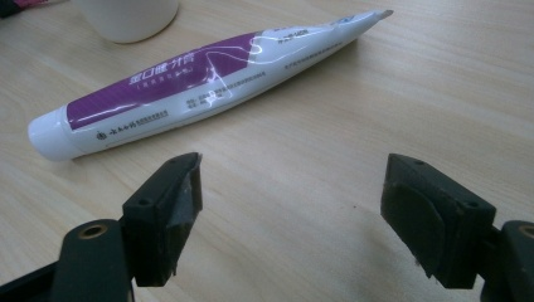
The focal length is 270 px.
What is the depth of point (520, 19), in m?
0.162
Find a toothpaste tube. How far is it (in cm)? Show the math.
Location: (204, 81)
Edge pixels: (200, 48), (223, 110)
Apparent size = sqrt((223 - 200)^2 + (110 - 48)^2) = 66 px
Actual size ≈ 3.5 cm
Depth = focal length * actual size / apparent size = 270 * 3.5 / 66 = 14.3 cm
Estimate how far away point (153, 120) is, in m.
0.148
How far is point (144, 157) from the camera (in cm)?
15.6
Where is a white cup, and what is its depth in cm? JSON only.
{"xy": [126, 22], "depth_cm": 19.4}
